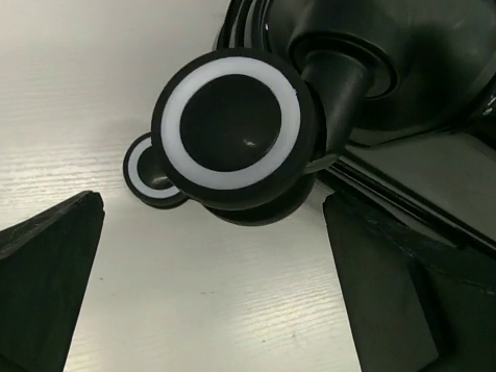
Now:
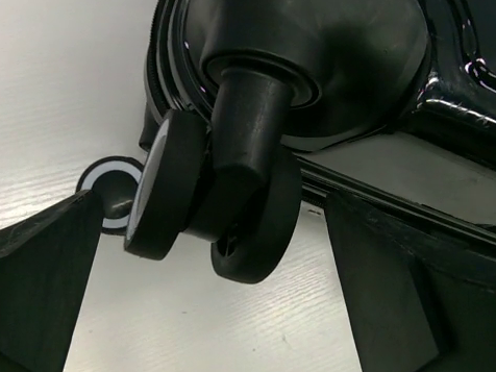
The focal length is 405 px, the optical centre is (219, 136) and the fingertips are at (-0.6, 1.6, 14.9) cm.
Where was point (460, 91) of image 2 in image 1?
out of view
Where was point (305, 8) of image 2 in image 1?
[400, 4]
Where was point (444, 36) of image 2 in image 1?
out of view
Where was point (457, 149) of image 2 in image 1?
out of view
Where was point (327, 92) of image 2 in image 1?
[402, 86]
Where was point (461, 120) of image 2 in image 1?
out of view
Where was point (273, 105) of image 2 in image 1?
[353, 91]
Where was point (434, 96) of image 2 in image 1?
out of view
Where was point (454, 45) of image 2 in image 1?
out of view
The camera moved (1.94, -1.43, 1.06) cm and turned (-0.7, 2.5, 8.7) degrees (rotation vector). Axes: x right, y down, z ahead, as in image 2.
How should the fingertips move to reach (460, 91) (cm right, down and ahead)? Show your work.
Same point in image 1: out of view, so can't triangulate
Estimated depth ≈ 14.4 cm
Right of the camera ≈ 8.8 cm
Down from the camera ≈ -1.6 cm
From the fingertips = (right, down, depth) − fingertips = (8.8, -1.6, 14.4) − (-0.6, 1.6, 14.9) = (9.4, -3.2, -0.5) cm
Between the fingers? no
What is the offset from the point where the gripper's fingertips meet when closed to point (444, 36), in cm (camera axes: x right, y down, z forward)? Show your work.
Same point in image 1: out of view, so can't triangulate
Estimated depth ≈ 14.6 cm
Right of the camera ≈ 8.3 cm
Down from the camera ≈ -3.6 cm
From the fingertips = (right, down, depth) − fingertips = (8.3, -3.6, 14.6) − (-0.6, 1.6, 14.9) = (8.9, -5.2, -0.3) cm
Between the fingers? no
